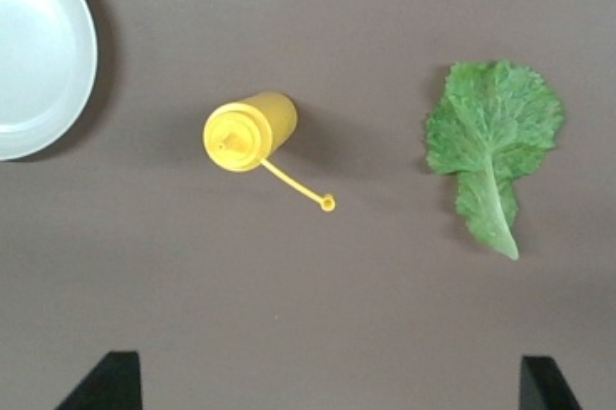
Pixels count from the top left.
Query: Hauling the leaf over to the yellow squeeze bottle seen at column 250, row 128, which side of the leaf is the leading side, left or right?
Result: Left.
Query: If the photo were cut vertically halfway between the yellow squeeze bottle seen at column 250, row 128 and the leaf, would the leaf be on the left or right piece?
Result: Right.
